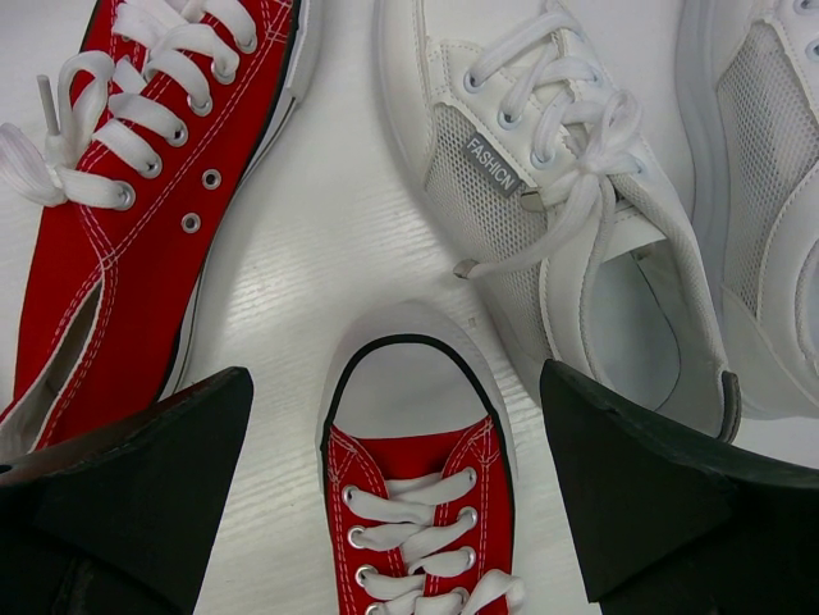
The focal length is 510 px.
With respect to the white sneaker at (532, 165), does the red shoe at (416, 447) appear down or up in the frame?
[A] up
[B] down
[B] down

Hey, can you tell me whether the white sneaker is to the left of the gripper?
[A] No
[B] Yes
[A] No

